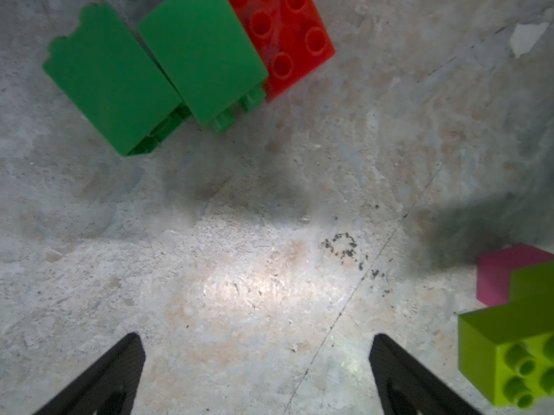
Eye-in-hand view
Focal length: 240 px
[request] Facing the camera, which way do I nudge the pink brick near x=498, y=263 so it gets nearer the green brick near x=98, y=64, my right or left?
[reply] right
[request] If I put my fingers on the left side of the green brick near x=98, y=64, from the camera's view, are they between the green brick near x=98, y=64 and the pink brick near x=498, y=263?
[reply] no
